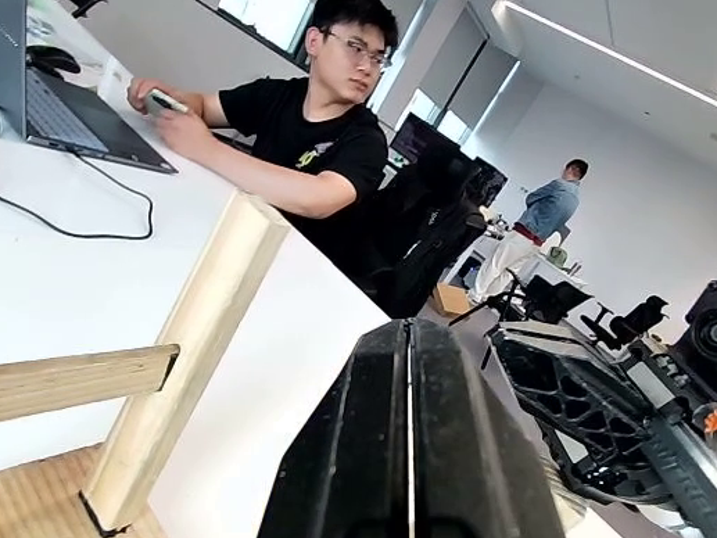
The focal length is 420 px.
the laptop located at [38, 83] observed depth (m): 0.74
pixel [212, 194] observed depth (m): 0.79
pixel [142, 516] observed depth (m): 0.25
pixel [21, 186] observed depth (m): 0.51
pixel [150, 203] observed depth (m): 0.64
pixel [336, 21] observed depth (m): 0.93
